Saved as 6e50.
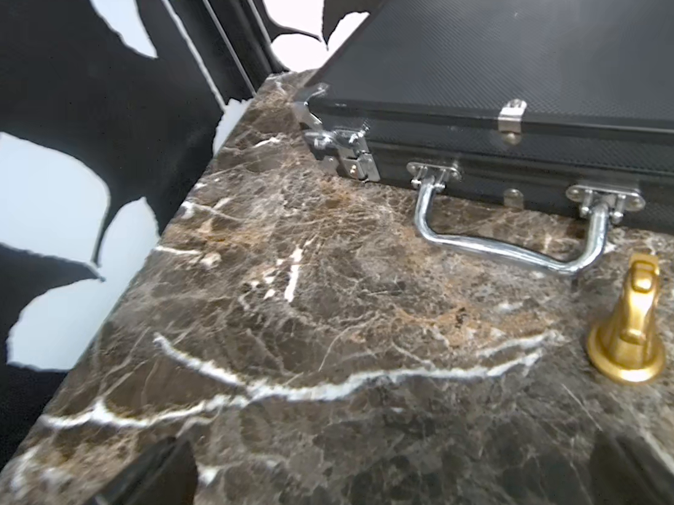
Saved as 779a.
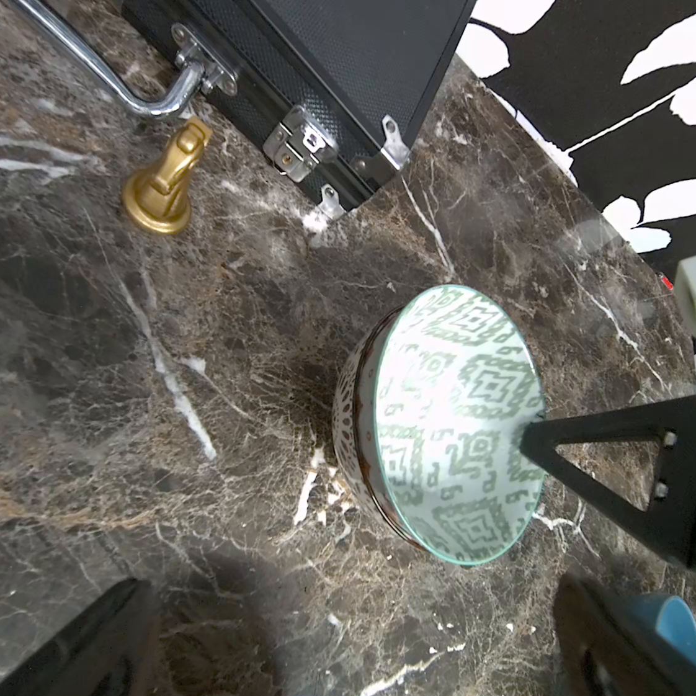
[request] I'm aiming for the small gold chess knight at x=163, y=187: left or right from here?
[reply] The answer is left.
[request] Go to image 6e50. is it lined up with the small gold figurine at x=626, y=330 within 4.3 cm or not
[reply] No
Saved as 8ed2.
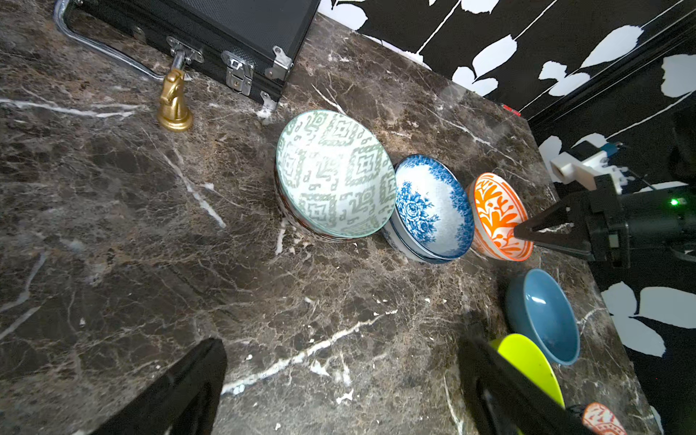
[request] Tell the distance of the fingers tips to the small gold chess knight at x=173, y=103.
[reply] roughly 23.7 cm
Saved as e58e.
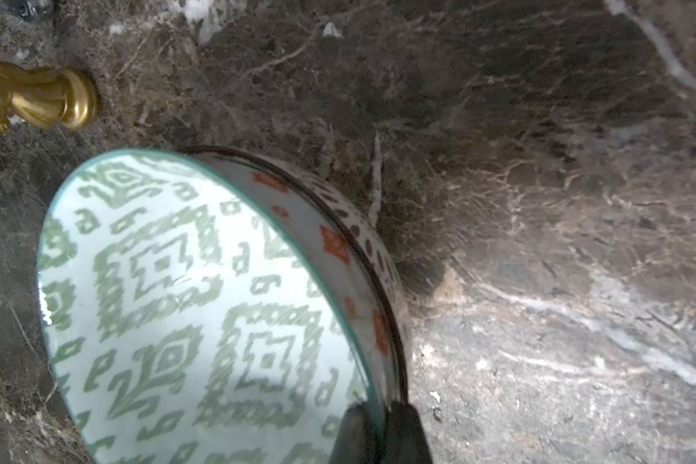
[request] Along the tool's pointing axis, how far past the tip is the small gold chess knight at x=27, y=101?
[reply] It's 12.1 cm.
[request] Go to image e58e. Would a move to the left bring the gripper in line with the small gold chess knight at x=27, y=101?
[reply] Yes
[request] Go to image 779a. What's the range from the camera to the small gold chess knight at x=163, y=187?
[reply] That's 16.1 cm.
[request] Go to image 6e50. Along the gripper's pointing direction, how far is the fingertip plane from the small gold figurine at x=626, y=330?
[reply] Roughly 5.3 cm.
